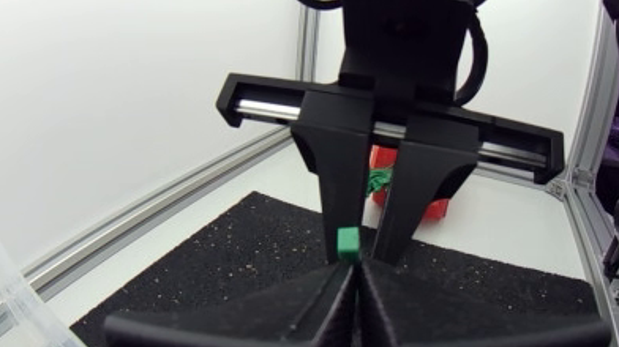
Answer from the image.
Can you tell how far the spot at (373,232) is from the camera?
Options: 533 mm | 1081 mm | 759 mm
533 mm
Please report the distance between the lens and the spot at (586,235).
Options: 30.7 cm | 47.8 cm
47.8 cm
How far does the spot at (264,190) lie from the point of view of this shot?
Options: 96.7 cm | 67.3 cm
67.3 cm
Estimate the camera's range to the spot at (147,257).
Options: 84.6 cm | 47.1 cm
47.1 cm
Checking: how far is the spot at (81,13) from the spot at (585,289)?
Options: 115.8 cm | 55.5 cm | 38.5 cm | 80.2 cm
80.2 cm
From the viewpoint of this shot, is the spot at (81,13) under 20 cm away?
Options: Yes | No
No
